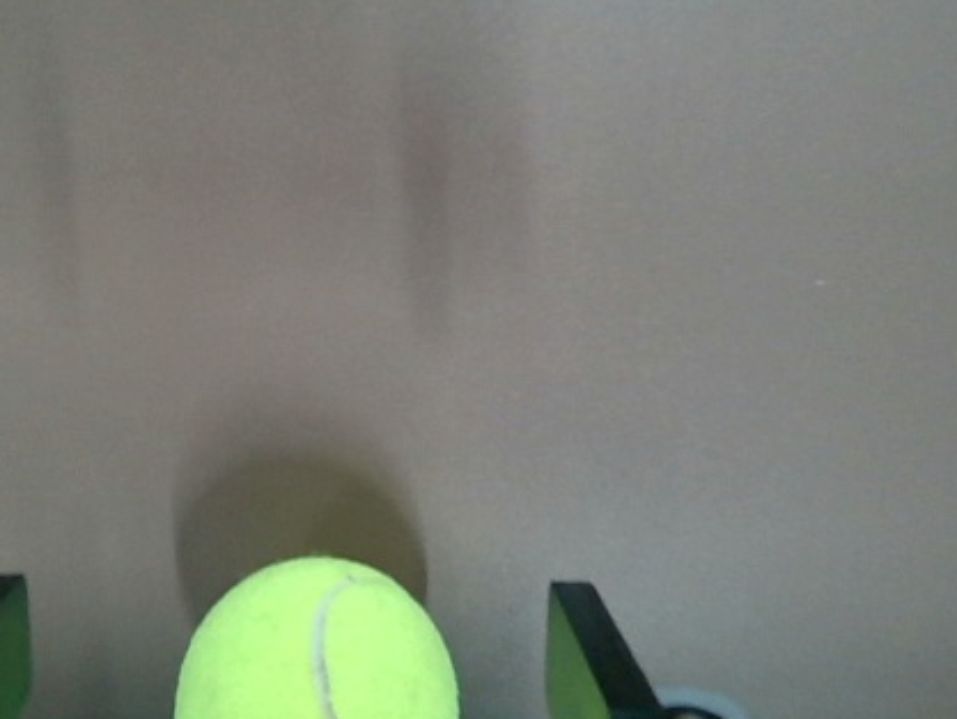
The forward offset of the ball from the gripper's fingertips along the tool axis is 12 millimeters.
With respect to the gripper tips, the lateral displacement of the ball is 3 millimeters to the right.
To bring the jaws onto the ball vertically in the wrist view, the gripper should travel 26 millimeters down.
